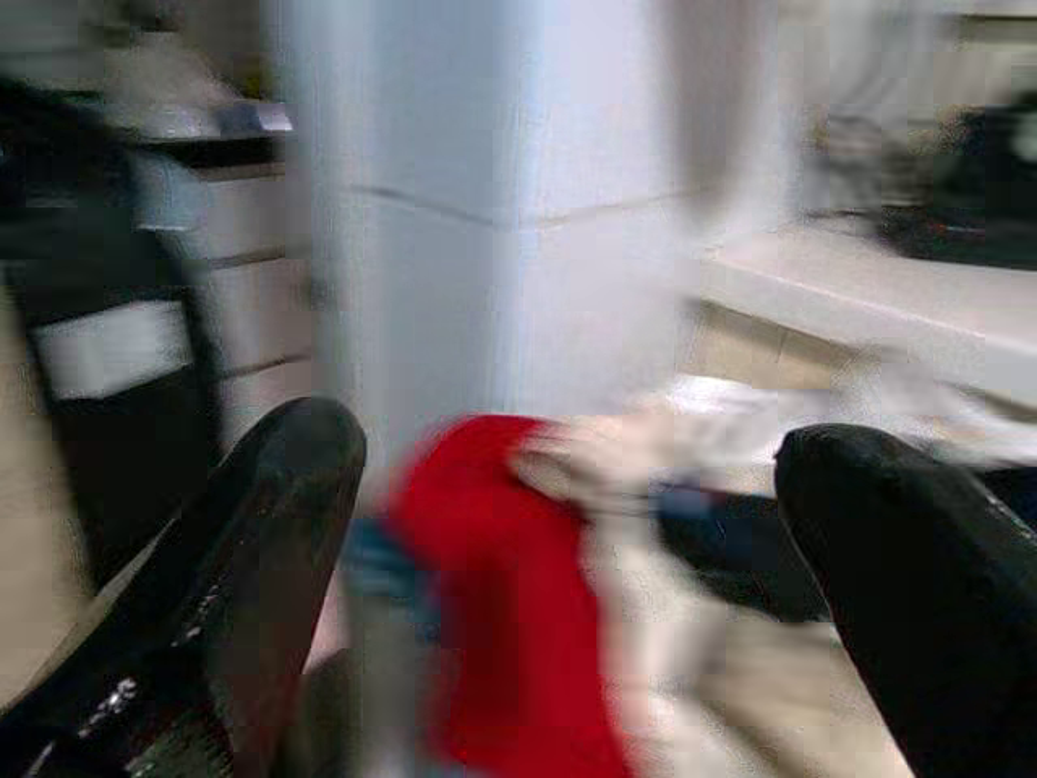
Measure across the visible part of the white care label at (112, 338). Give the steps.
True span ~ 4.9 cm
Endpoints: (105, 310), (126, 390)
Apparent span = sqrt((126 - 105)**2 + (390 - 310)**2) = 83 px
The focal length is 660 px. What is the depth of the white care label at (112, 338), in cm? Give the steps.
Depth = focal length * true span / apparent span = 660 * 4.9 / 83 = 39.0 cm
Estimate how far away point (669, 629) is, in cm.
22.2
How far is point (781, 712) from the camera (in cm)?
20.0
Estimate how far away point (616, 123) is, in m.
0.35
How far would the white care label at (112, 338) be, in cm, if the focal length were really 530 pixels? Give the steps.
Depth = focal length * true span / apparent span = 530 * 4.9 / 83 = 31.3 cm
